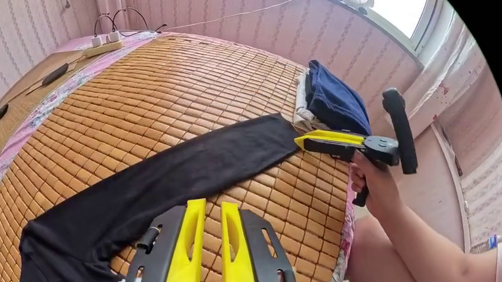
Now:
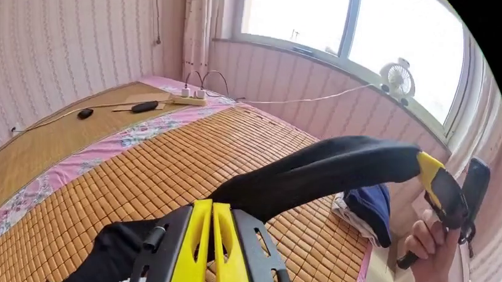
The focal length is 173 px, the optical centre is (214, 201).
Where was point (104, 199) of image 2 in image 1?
[19, 197]
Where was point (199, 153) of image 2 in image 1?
[109, 98]
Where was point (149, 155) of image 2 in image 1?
[56, 125]
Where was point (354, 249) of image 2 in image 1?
[334, 171]
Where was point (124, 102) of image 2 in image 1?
[37, 80]
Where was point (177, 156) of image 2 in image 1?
[85, 112]
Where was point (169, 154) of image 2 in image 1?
[77, 113]
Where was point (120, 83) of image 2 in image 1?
[35, 63]
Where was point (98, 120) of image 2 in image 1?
[13, 112]
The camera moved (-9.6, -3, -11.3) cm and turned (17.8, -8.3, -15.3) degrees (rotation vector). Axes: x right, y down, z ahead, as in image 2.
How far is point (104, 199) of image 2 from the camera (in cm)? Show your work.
Match in image 1: (19, 197)
Lens distortion: too large to triangulate
Estimated depth ≈ 42.0 cm
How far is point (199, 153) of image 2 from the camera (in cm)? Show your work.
Match in image 1: (109, 98)
Lens distortion: too large to triangulate
Estimated depth ≈ 57.0 cm
